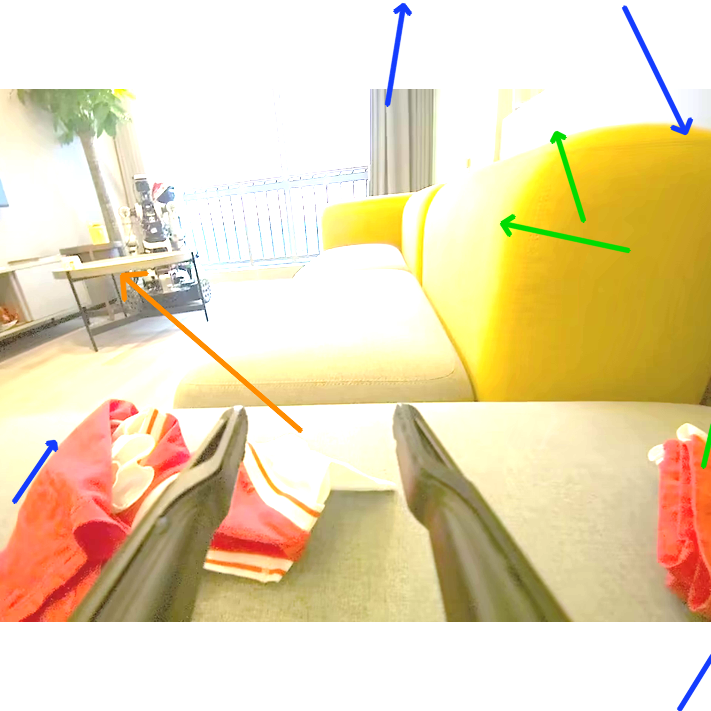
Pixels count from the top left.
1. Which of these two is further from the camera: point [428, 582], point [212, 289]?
Point [212, 289].
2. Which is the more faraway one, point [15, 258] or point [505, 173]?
Point [15, 258].
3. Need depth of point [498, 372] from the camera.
55.6 cm.
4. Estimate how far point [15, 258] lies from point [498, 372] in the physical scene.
279.6 cm.
